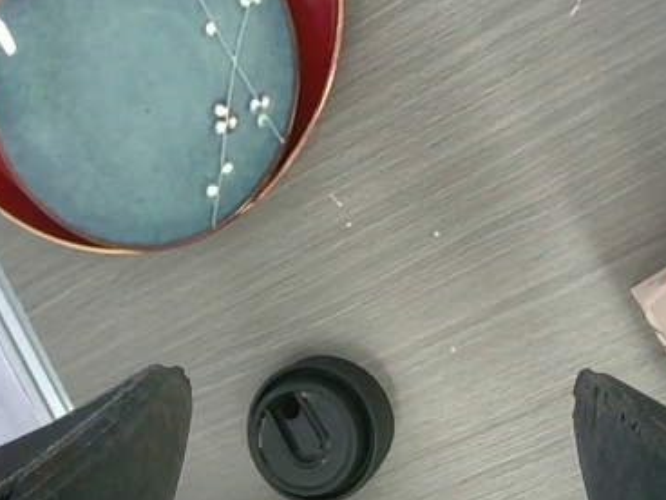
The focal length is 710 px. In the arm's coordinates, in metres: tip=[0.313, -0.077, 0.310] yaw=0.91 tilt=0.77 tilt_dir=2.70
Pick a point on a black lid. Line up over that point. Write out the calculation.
Black lid: pixel (319, 428)
Spot straight below the gripper: (483, 262)
Offset right in the picture ≈ -0.094 m
Offset up in the picture ≈ -0.099 m
Picture right, in the arm's axes = (cos(yaw), sin(yaw)) = (cos(0.91), sin(0.91)) = (0.614, 0.790)
Picture up, in the arm's axes = (-sin(yaw), cos(yaw)) = (-0.790, 0.614)
Move = offset right · picture right + offset up · picture up = -0.094 · (0.614, 0.790) + (-0.099) · (-0.790, 0.614) = (0.020, -0.135) m
Target = tip + move = (0.313, -0.077) + (0.020, -0.135) = (0.333, -0.212) m
Length of the move = √(0.020² + (-0.135)²) = 0.136 m
Lined up before the move (within 0.02 m)? 0.136 ≥ 0.02, so no
